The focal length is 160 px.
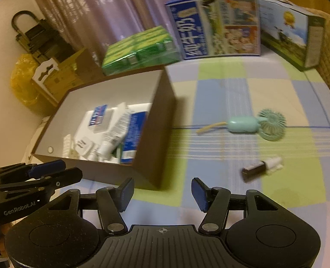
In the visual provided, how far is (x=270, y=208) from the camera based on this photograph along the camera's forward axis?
65mm

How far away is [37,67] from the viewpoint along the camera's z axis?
3.379 feet

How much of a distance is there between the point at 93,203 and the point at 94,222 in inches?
9.98

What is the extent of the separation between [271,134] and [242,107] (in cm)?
10.5

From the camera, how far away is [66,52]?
58.29 inches

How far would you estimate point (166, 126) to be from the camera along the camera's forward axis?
341 mm

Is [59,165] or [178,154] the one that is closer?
[59,165]

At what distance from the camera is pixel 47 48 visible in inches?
48.92

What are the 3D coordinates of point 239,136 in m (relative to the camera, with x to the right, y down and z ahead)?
(0.157, 0.005, 0.314)

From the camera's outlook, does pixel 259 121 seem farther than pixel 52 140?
No

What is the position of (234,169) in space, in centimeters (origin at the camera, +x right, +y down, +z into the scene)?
(13.1, 6.6, 27.8)

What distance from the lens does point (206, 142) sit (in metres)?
0.332

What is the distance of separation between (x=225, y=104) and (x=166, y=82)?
0.508 ft

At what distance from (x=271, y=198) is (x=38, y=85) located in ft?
5.240

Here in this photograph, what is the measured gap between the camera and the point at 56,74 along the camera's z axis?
3.163ft

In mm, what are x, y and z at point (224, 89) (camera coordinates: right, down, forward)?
(160, -122, 404)

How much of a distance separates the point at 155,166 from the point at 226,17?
46.8 cm

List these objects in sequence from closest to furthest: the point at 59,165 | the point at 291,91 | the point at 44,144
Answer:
the point at 59,165 < the point at 291,91 < the point at 44,144

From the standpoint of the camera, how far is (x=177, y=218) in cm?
25.7

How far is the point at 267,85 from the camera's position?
0.366m

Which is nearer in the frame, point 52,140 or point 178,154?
point 178,154

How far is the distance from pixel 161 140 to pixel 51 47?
1.878 meters

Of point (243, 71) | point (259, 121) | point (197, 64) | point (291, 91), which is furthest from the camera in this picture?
point (197, 64)
